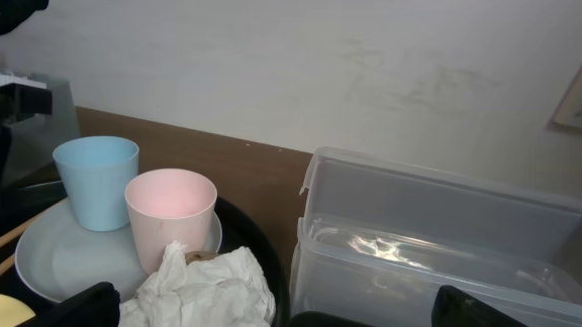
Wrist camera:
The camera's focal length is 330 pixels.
the blue cup @ 109,168 L/R: left
fingertips to the blue cup @ 109,168 along approach axis (inches): 8.3
left or right the plate @ 69,257: left
